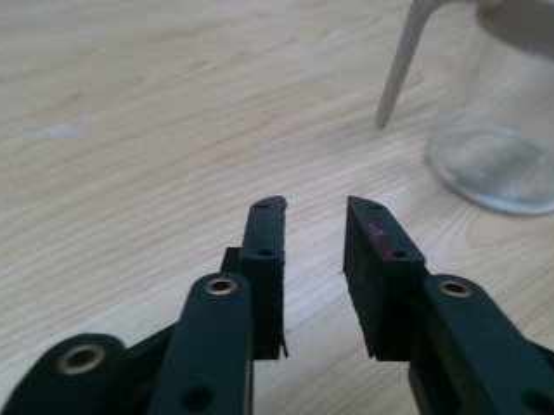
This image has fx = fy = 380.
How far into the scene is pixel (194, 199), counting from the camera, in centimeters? 18.6 centimeters
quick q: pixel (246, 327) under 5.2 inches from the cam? yes
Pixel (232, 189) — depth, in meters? 0.192 meters
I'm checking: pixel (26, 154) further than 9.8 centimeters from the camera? yes
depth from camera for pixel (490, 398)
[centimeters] 4.6 centimeters
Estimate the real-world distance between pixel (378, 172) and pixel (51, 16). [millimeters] 330 millimeters
